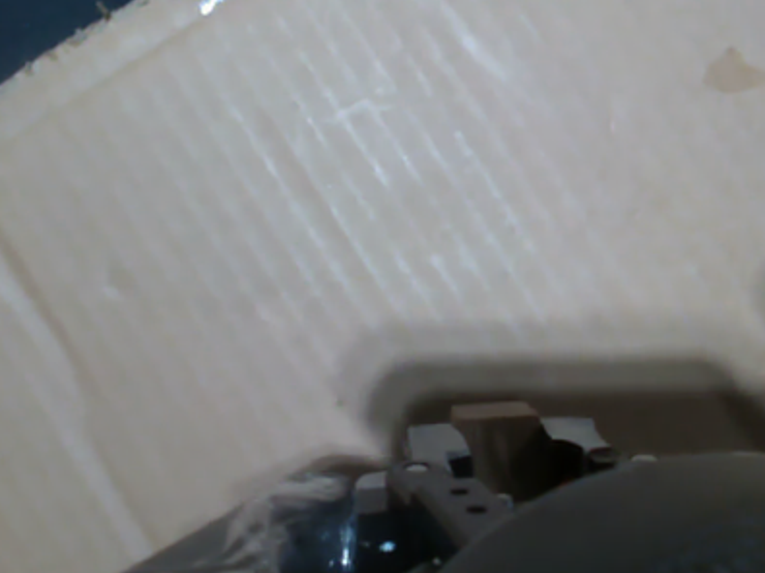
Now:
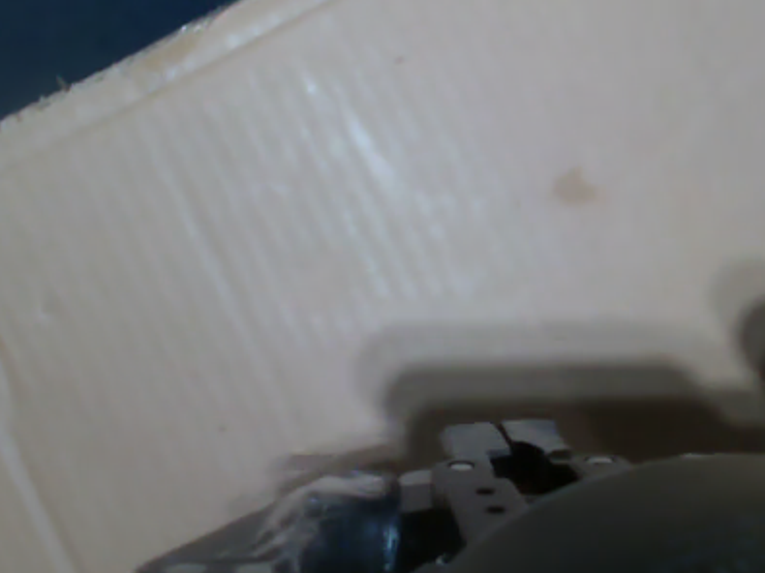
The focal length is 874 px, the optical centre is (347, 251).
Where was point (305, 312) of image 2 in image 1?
[416, 256]
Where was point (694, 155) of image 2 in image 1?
out of view
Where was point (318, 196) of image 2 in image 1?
[420, 116]
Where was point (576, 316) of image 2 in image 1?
[745, 229]
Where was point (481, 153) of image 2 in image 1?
[611, 45]
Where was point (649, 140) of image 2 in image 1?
out of view
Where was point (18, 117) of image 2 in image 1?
[52, 56]
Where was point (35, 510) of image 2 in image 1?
[116, 524]
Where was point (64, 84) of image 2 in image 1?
[105, 11]
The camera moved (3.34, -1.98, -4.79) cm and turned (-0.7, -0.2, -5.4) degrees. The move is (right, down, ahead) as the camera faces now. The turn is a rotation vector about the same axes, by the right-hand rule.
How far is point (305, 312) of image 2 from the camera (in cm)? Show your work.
In image 1: (416, 256)
Lens distortion: small
With the camera's turn undone = (416, 256) rotated by (0.7, 0.2, 5.4) degrees = (419, 252)
Disparity in x = 419 - 305 = 114 px
Pixels from centre = 419 - 347 = 72 px
Depth = (focal length * move right - pixels from centre * move ahead) / disparity = (874 * 3.34 - 72 * (-4.79)) / 114 = (2919.16 - (-344.88)) / 114 = 3264.04 / 114 = 28.6 cm
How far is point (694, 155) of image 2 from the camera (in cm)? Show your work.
In image 1: out of view, so can't triangulate
Estimated depth ~ 28.0 cm
